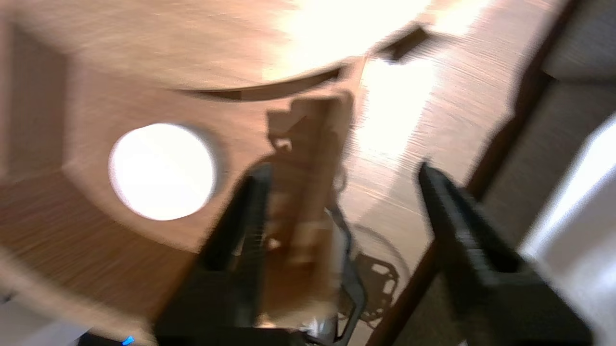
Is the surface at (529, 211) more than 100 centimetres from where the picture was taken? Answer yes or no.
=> no
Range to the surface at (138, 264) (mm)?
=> 293 millimetres
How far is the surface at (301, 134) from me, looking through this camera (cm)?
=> 28.8 centimetres
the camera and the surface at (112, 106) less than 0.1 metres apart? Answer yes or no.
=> no
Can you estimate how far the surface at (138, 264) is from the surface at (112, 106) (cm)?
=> 15.6 centimetres
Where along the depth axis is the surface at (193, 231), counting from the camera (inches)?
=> 12.8 inches
